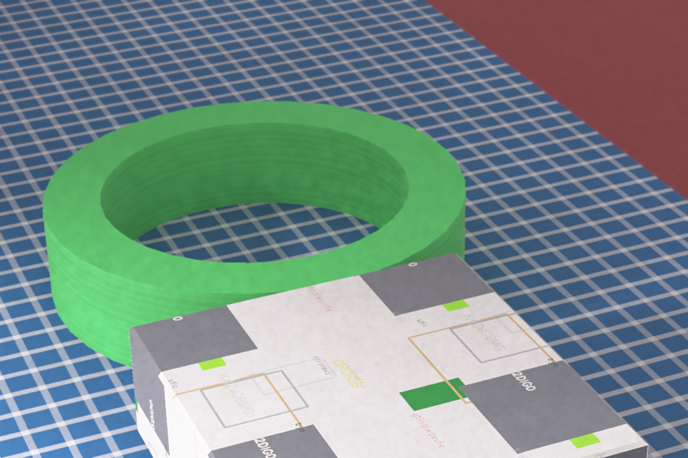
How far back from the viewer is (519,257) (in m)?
0.46

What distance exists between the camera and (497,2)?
2273mm

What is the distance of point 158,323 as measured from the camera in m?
0.38

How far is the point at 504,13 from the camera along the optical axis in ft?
7.34

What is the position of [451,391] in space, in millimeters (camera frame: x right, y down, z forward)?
(21, 32, 354)

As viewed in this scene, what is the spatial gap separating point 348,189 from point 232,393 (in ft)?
0.43

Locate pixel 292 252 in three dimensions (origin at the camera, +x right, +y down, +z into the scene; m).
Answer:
(-0.013, 0.006, 0.462)

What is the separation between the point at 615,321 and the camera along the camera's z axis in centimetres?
42.9

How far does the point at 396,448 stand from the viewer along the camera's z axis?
33.7 cm

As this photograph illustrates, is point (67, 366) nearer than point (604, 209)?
Yes

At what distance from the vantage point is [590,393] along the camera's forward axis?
0.35 m

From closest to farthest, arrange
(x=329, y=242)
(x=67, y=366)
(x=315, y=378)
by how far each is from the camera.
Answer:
(x=315, y=378) → (x=67, y=366) → (x=329, y=242)

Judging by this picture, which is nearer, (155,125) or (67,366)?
(67,366)

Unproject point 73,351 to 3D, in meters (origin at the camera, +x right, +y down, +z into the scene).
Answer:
(-0.064, 0.029, 0.422)

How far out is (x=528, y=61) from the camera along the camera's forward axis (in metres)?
2.10

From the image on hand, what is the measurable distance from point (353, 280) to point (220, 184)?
98 millimetres

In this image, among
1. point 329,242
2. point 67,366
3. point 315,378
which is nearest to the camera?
point 315,378

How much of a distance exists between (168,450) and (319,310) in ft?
0.15

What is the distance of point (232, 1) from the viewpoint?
0.62 m

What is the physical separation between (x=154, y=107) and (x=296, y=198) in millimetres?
79

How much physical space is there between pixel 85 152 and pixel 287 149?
0.05 m

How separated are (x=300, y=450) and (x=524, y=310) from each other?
0.11 meters

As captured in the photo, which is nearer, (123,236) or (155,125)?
(123,236)
